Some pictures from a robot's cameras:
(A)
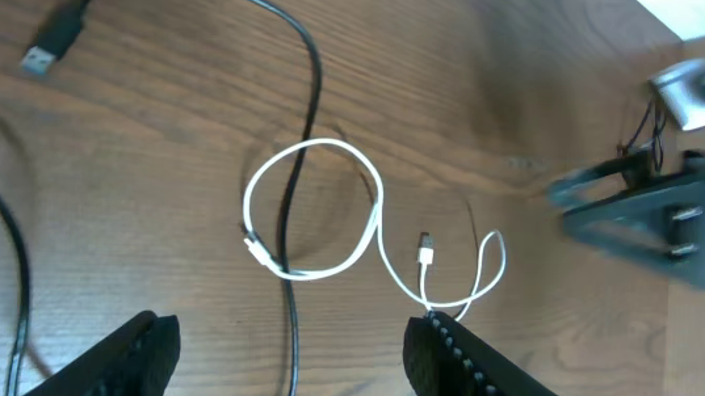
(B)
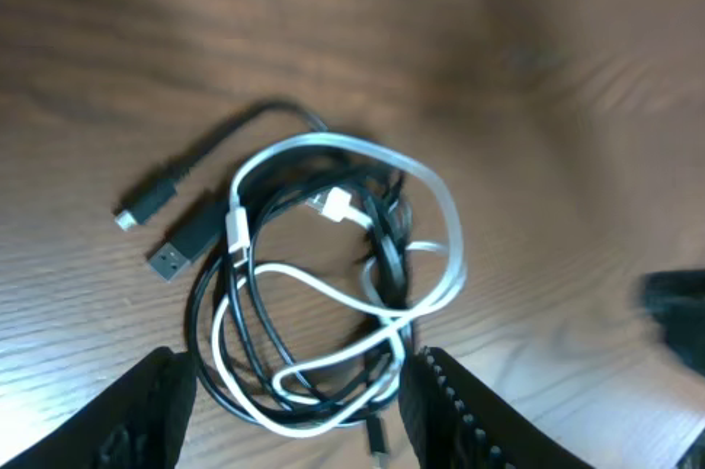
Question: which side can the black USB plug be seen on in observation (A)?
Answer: Left

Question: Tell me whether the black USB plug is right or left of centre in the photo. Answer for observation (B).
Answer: Left

